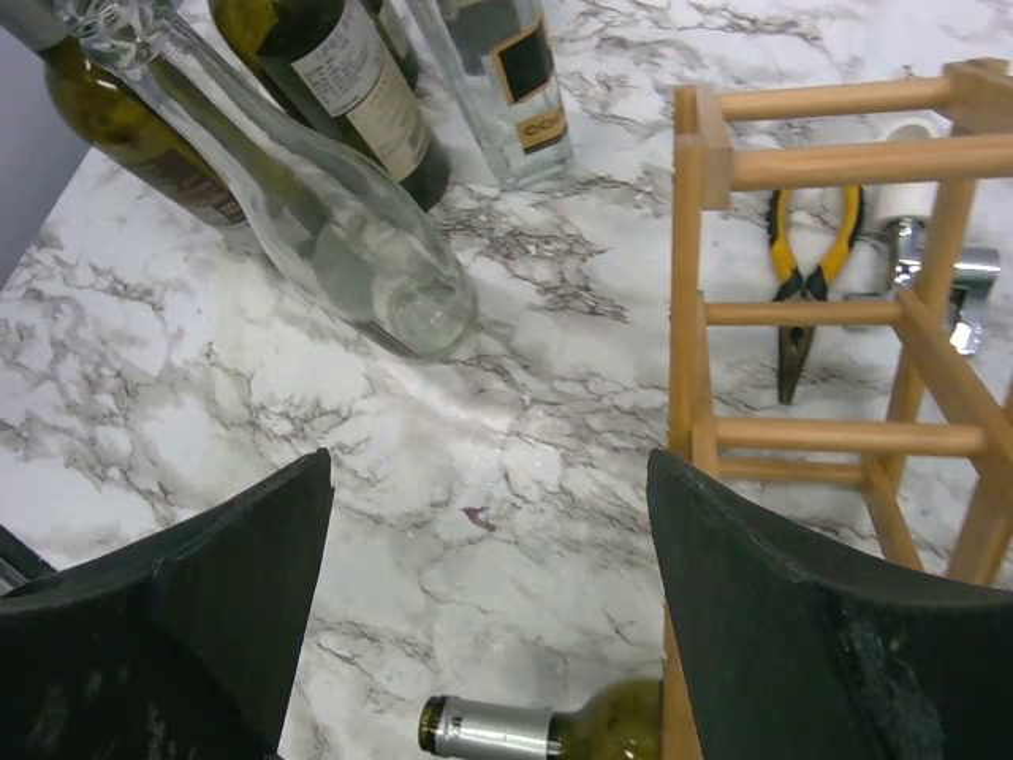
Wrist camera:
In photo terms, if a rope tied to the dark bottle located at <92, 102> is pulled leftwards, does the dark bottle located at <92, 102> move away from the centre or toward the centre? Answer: away from the centre
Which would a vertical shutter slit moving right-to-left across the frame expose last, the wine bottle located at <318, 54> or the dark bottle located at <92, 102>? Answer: the dark bottle
